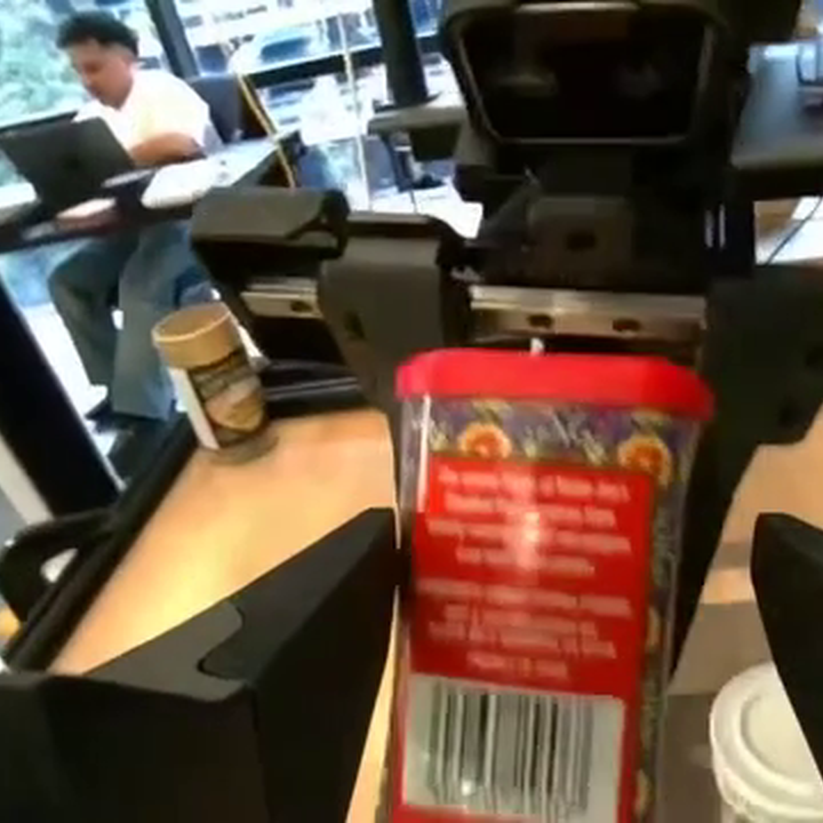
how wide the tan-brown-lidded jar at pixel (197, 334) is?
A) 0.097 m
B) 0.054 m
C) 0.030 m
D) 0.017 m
B
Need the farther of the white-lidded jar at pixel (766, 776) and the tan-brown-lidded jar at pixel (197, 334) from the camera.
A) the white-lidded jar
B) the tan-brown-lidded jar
B
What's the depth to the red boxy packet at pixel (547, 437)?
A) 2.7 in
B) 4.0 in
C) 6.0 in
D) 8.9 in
B
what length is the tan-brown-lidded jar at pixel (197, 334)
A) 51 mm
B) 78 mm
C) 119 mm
C
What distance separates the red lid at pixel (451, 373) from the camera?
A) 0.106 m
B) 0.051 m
A
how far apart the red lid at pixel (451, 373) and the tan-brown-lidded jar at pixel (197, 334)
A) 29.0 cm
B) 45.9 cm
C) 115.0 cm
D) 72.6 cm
B
